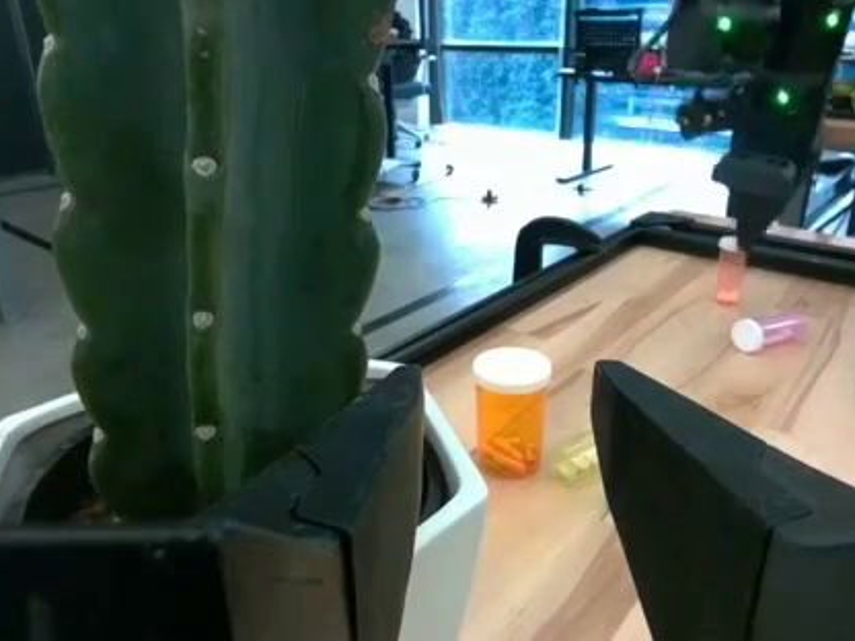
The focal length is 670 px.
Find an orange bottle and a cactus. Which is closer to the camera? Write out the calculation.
Orange bottle: at (512, 370), depth ≈ 38.1 cm
Cactus: at (220, 1), depth ≈ 10.9 cm
Comparison: 10.9 < 38.1
Closer to the camera: cactus
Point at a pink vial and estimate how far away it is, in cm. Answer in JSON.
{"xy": [759, 333], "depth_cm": 54.6}
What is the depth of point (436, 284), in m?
2.960
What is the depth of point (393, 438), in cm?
7.7
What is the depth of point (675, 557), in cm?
7.5
